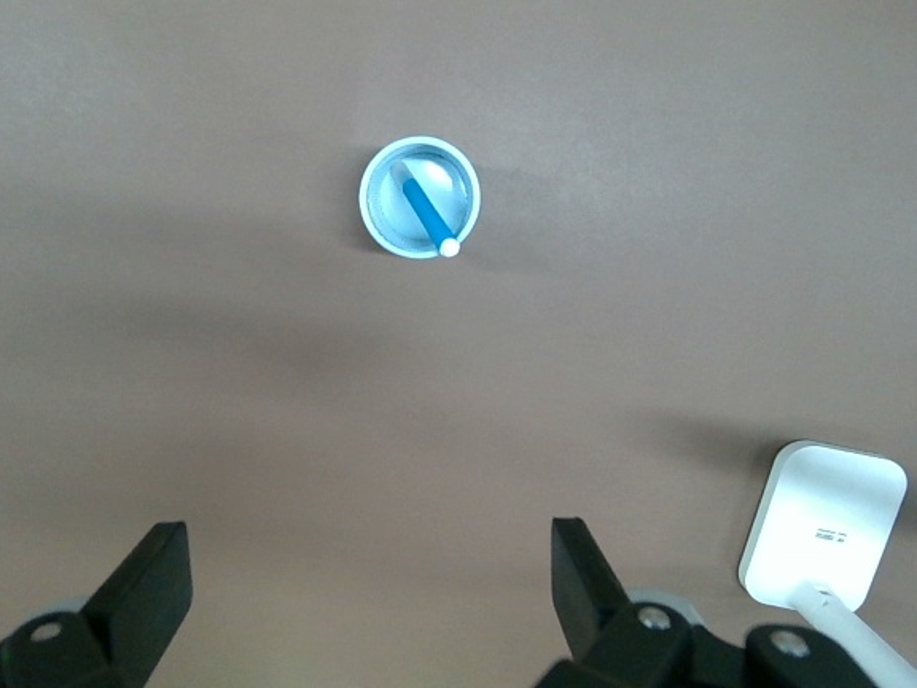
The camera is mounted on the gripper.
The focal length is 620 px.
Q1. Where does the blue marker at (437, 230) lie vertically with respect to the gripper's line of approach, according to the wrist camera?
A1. 8.3 cm up

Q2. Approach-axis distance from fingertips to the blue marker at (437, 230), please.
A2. about 30.3 cm

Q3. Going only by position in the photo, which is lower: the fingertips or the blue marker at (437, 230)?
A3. the fingertips

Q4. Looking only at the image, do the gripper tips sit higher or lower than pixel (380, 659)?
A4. higher

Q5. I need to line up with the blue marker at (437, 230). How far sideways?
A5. 3.2 cm to the right

